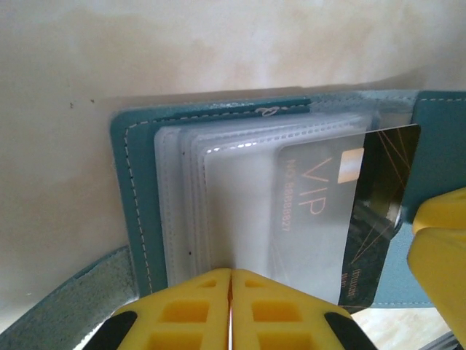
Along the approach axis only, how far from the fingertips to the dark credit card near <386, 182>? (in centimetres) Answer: Approx. 2.0 centimetres.
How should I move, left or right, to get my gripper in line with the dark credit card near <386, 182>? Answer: Right.
